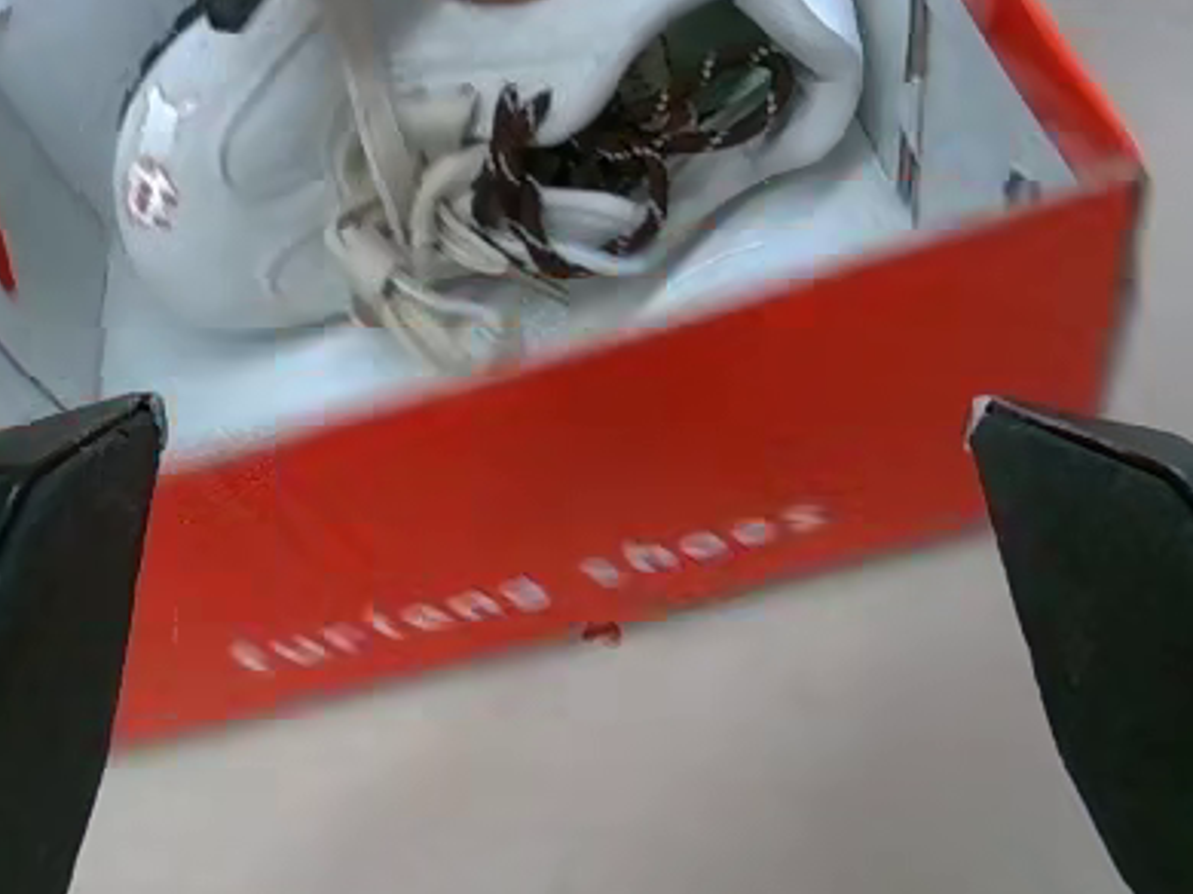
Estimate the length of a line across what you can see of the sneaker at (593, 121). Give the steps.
Physical size ≈ 14.4 cm
Edges: (117, 205), (862, 75)
Size in the image = √((862 − 117)² + (205 − 75)²) = 756 px
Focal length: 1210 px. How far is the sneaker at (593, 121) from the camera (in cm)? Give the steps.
Distance from the camera = focal length × physical size ÷ size in the image = 1210 × 14.4 ÷ 756 = 23.0 cm
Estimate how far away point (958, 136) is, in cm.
19.1
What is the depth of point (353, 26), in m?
0.222
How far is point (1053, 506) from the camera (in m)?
0.091
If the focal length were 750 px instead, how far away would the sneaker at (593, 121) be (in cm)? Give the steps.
Distance from the camera = focal length × physical size ÷ size in the image = 750 × 14.4 ÷ 756 = 14.3 cm
